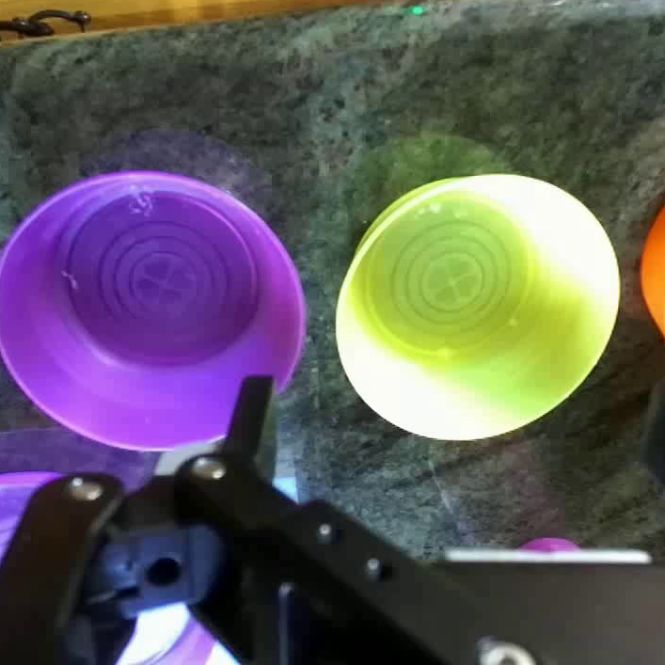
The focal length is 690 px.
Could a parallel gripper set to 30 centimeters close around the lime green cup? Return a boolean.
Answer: true
